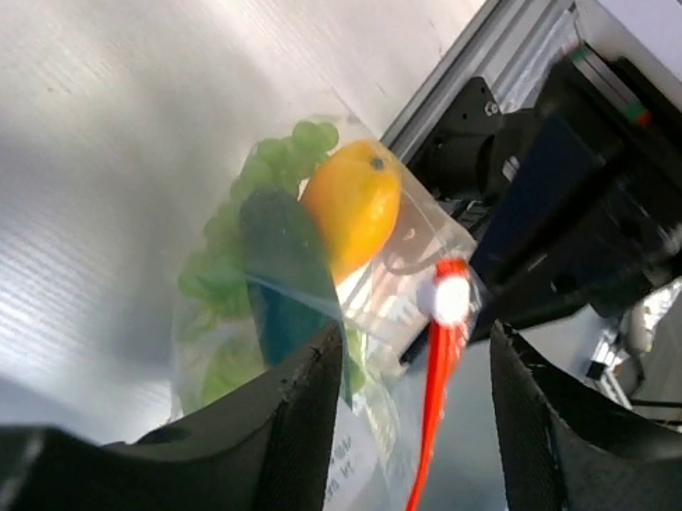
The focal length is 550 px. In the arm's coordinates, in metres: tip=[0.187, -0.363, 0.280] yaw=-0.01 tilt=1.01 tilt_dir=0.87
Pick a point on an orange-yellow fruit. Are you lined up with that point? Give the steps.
Orange-yellow fruit: at (350, 204)
Going straight down, the gripper lands at: (105, 246)
Error right in the image ≈ 0.087 m
Error up in the image ≈ 0.027 m
Image right, in the arm's axes = (cos(yaw), sin(yaw)) = (cos(-0.01), sin(-0.01)) = (1.000, -0.010)
Image up, in the arm's axes = (-sin(yaw), cos(yaw)) = (0.010, 1.000)
Move = error right · image right + error up · image up = 0.087 · (1.000, -0.010) + 0.027 · (0.010, 1.000) = (0.087, 0.026) m
Goal = tip + move = (0.187, -0.363) + (0.087, 0.026) = (0.274, -0.337) m
Distance to move = √(0.087² + 0.026²) = 0.091 m
Lined up (within 0.02 m)? 0.091 ≥ 0.02, so no
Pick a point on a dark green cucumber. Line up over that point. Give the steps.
Dark green cucumber: at (288, 284)
Going straight down, the gripper lands at: (105, 246)
Error right in the image ≈ 0.048 m
Error up in the image ≈ -0.014 m
Image right, in the arm's axes = (cos(yaw), sin(yaw)) = (cos(-0.01), sin(-0.01)) = (1.000, -0.010)
Image up, in the arm's axes = (-sin(yaw), cos(yaw)) = (0.010, 1.000)
Move = error right · image right + error up · image up = 0.048 · (1.000, -0.010) + (-0.014) · (0.010, 1.000) = (0.048, -0.014) m
Goal = tip + move = (0.187, -0.363) + (0.048, -0.014) = (0.235, -0.377) m
Distance to move = √(0.048² + (-0.014)²) = 0.050 m
Lined up already (within 0.02 m)? 0.050 ≥ 0.02, so no
